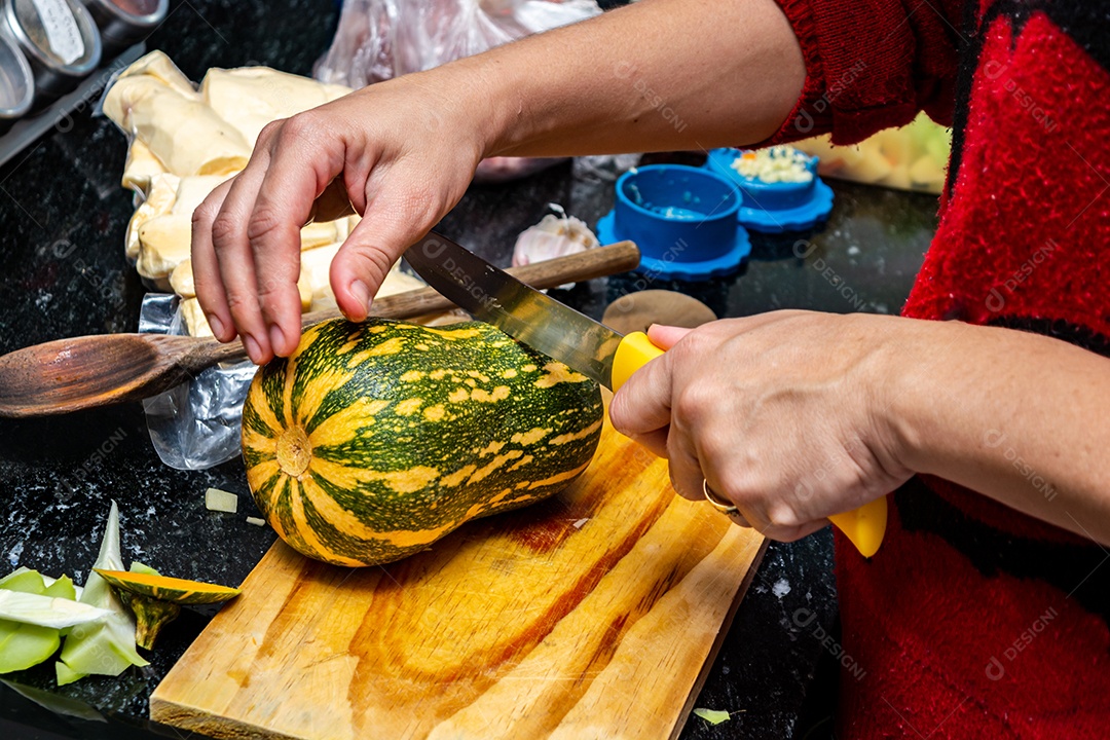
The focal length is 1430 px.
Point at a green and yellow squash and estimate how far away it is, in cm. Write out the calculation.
Location: (410, 436)
Edge pixels: (247, 459), (599, 406)
Span in pixels = √((599 - 247)² + (459 - 406)²) = 356 px
Actual span ≈ 17.7 cm
Distance = focal length × actual span / span in pixels = 1430 × 17.7 / 356 = 71.1 cm
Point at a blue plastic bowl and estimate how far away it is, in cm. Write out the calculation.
Location: (678, 221)
Edge pixels: (616, 196), (750, 249)
Span in pixels = √((750 - 616)² + (249 - 196)²) = 144 px
Actual span ≈ 10.2 cm
Distance = focal length × actual span / span in pixels = 1430 × 10.2 / 144 = 101.3 cm
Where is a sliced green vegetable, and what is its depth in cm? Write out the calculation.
Location: (112, 628)
Edge pixels: (99, 672), (114, 502)
Span in pixels = √((114 - 99)² + (672 - 502)²) = 171 px
Actual span ≈ 8.2 cm
Distance = focal length × actual span / span in pixels = 1430 × 8.2 / 171 = 68.6 cm
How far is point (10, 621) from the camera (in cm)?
67.8
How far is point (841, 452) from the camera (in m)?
0.587
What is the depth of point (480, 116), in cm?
71.0
